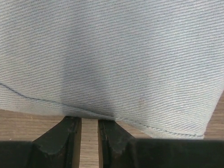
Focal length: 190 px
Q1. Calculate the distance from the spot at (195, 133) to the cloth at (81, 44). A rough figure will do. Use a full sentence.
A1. Between the spot at (195, 133) and the cloth at (81, 44), the distance is 9 cm.

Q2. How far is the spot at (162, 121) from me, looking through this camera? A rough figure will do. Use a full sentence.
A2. The distance between the lens and the spot at (162, 121) is 12 cm.

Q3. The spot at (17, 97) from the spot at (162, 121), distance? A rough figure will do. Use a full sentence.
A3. The actual distance between the spot at (17, 97) and the spot at (162, 121) is close to 9 cm.

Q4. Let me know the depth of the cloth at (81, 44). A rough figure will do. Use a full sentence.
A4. Along the camera's viewing axis, the cloth at (81, 44) is 11 cm out.

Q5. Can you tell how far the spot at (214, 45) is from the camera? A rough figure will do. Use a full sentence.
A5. Along the camera's viewing axis, the spot at (214, 45) is 11 cm out.

